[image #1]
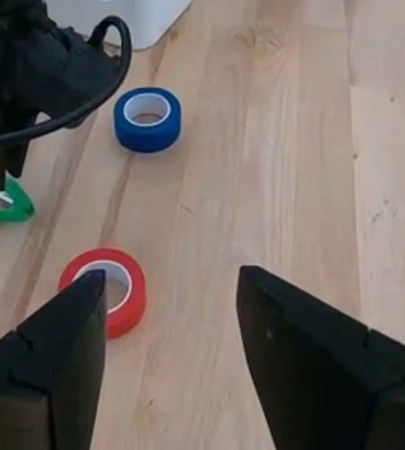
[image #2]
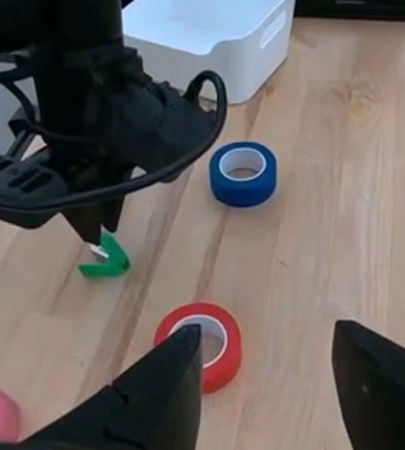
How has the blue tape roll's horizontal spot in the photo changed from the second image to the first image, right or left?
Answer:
left
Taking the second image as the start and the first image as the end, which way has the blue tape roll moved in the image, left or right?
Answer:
left
